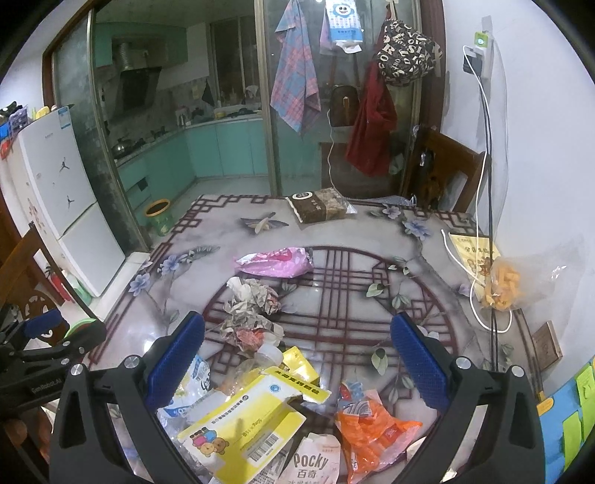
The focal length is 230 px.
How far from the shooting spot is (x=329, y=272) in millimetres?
433

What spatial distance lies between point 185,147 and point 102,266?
5.639 ft

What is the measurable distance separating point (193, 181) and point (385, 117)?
261.3 cm

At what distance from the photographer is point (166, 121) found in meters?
2.412

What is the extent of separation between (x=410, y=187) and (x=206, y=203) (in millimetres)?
838

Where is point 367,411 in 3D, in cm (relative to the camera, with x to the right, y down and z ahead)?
(7.3, 16.9, 18.9)

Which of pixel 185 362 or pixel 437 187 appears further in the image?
pixel 437 187

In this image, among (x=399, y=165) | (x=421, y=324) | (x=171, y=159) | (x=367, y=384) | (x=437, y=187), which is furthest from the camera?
(x=171, y=159)

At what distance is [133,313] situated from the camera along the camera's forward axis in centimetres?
36.0

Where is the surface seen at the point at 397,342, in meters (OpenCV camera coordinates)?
(0.050, 0.046, 0.101)

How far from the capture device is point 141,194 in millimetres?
1763

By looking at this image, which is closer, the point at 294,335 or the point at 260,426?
the point at 260,426

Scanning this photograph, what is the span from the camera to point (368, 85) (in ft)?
2.229

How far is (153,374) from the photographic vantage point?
0.060 m

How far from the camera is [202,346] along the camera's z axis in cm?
32.0

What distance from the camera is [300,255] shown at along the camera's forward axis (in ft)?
1.336

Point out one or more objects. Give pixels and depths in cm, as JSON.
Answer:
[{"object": "yellow carton", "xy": [245, 421], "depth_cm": 15.2}, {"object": "pink bag", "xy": [275, 263], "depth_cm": 42.5}, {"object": "orange packet", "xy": [372, 428], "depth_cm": 17.8}]

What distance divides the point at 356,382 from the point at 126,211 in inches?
75.82
